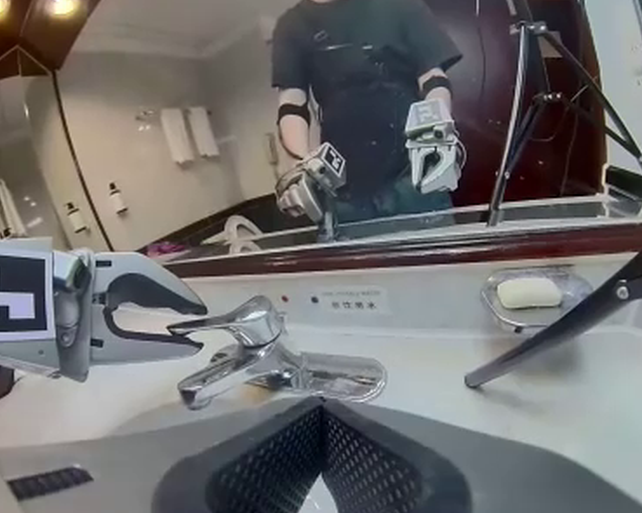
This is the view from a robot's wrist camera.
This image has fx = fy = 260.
[request] Could you figure out which of the spot at pixel <225, 261> and the faucet lever seen at <223, 320> is farther away? Answer in a sentence.
[reply] Between the spot at pixel <225, 261> and the faucet lever seen at <223, 320>, the greater distance from the camera belongs to the spot at pixel <225, 261>.
[request] Estimate how far from the lens the spot at pixel <171, 98> is. Answer in centimetres. A rough figure will do. Answer in a sentence.
[reply] The scene depth at the spot at pixel <171, 98> is 147 cm.
[request] Which one is farther, camera-wise: the spot at pixel <430, 409> or the spot at pixel <228, 91>? Answer in a sentence.
[reply] Of the spot at pixel <430, 409> and the spot at pixel <228, 91>, the camera is farther from the spot at pixel <228, 91>.
[request] Need depth of the spot at pixel <138, 282> from the camera. Answer in centimetres. A rough figure will do. Answer in a sentence.
[reply] From the lens, the spot at pixel <138, 282> is about 22 cm away.
[request] How far does the spot at pixel <425, 155> lie from the point of view of this shot? Answer in centimetres. A rough figure will do. Answer in a sentence.
[reply] Relative to the camera, the spot at pixel <425, 155> sits at a depth of 49 cm.
[request] What is the true 3D distance from the faucet lever seen at <223, 320> to the spot at pixel <138, 282>? Answer in centimetres. A rough figure will do. Answer in a sentence.
[reply] The direct distance between the faucet lever seen at <223, 320> and the spot at pixel <138, 282> works out to 9 cm.
[request] Measure the spot at pixel <228, 91> to the spot at pixel <225, 261>, straight line. Answer in centimetres. A rough figure will do. Answer in a sentence.
[reply] Taking depth into account, the spot at pixel <228, 91> and the spot at pixel <225, 261> are 185 cm apart.
[request] Please tell me the depth of the spot at pixel <234, 49> as seen from the camera. Answer in centimetres. A rough figure will do. Answer in a sentence.
[reply] Relative to the camera, the spot at pixel <234, 49> sits at a depth of 157 cm.
